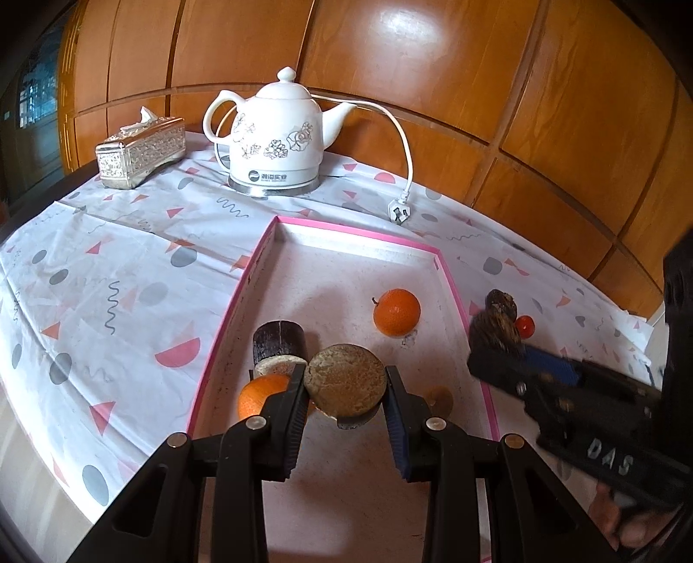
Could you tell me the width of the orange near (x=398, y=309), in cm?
3.7 cm
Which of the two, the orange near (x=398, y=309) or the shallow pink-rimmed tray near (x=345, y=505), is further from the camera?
the orange
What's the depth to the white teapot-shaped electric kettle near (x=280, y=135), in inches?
11.5 in
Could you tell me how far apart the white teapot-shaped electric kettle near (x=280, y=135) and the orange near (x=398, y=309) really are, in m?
0.274 m
